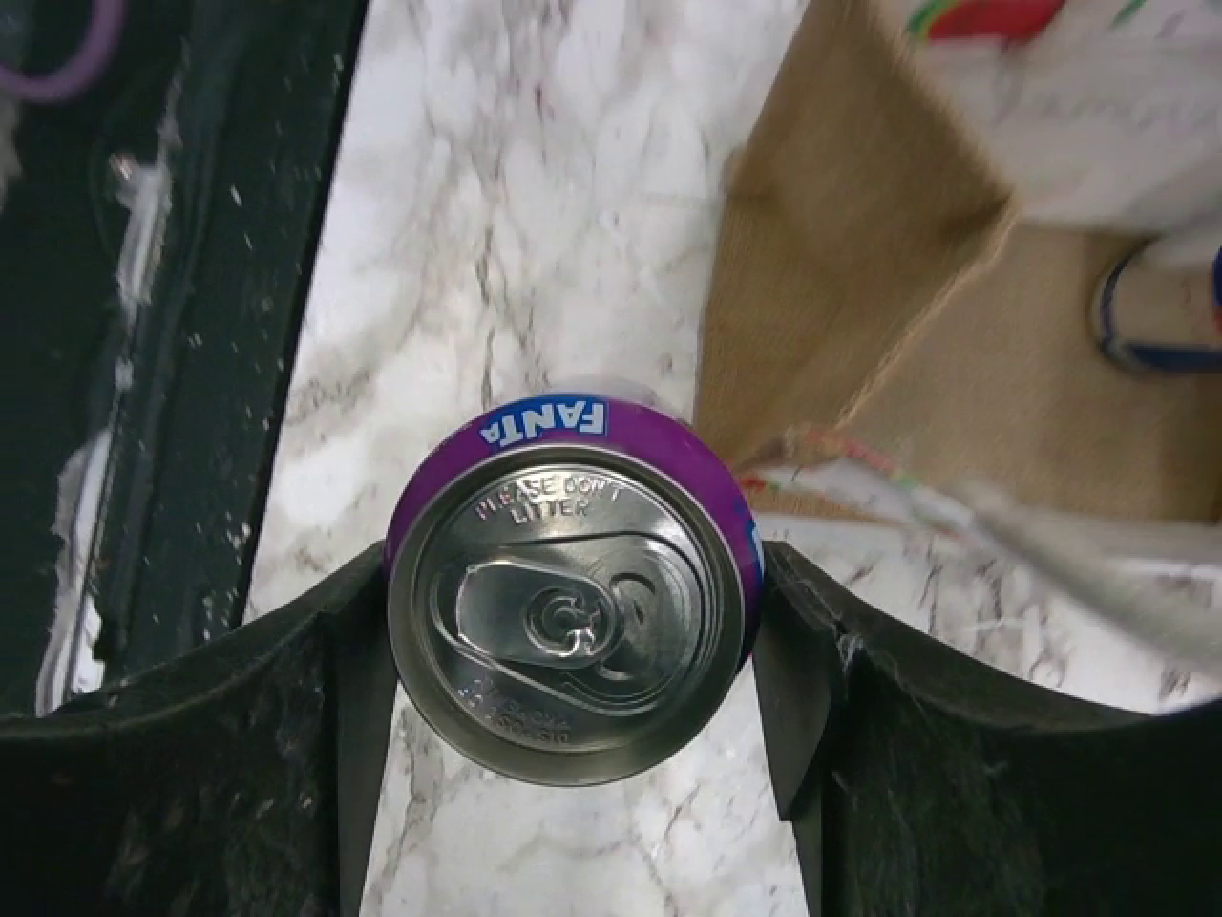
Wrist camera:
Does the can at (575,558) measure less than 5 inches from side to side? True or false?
True
